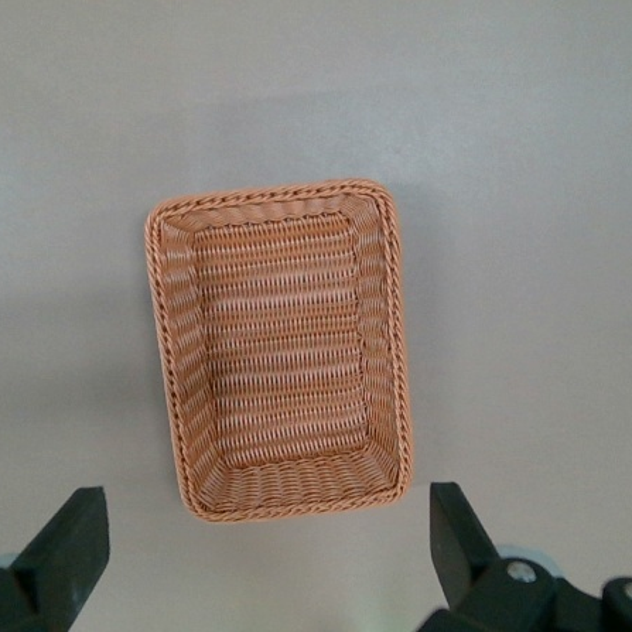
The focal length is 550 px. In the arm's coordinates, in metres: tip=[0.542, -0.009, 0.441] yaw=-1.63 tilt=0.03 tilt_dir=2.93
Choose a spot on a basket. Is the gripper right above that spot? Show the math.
Basket: at (276, 282)
Spot straight below the gripper: (294, 291)
Gap right in the image ≈ -0.020 m
Gap up in the image ≈ 0.011 m
Image right, in the arm's axes = (cos(yaw), sin(yaw)) = (cos(-1.63), sin(-1.63)) = (-0.059, -0.998)
Image up, in the arm's axes = (-sin(yaw), cos(yaw)) = (0.998, -0.059)
Move = gap right × image right + gap up × image up = -0.020 × (-0.059, -0.998) + 0.011 × (0.998, -0.059) = (0.012, 0.019) m
New position = tip + move = (0.542, -0.009) + (0.012, 0.019) = (0.554, 0.010) m
Length of the move = √(0.012² + 0.019²) = 0.022 m
Lined up (within 0.02 m)? 0.022 ≥ 0.02, so no
